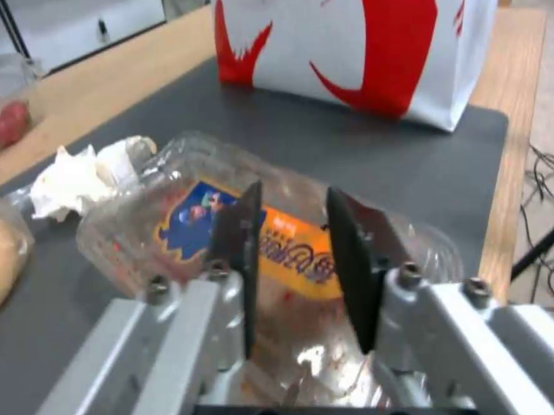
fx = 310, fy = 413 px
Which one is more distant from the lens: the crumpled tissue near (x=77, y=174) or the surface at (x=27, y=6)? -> the surface at (x=27, y=6)
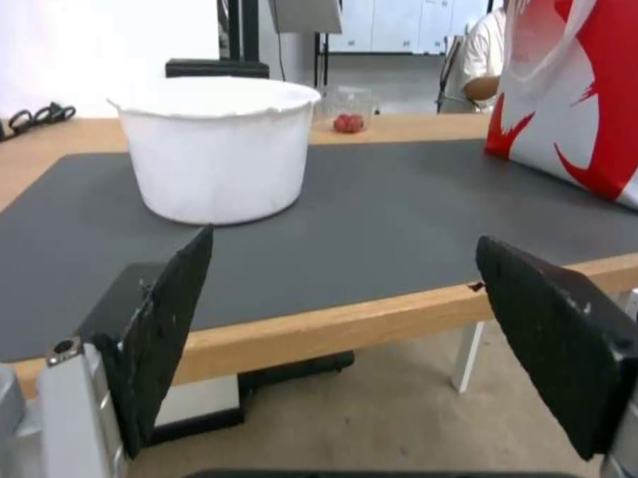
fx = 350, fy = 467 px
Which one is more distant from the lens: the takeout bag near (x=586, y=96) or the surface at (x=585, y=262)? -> the takeout bag near (x=586, y=96)
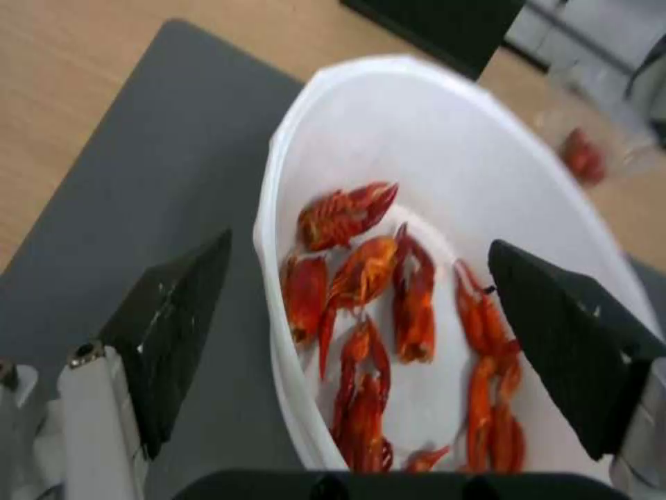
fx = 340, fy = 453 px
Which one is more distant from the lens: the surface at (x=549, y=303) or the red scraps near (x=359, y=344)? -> the red scraps near (x=359, y=344)
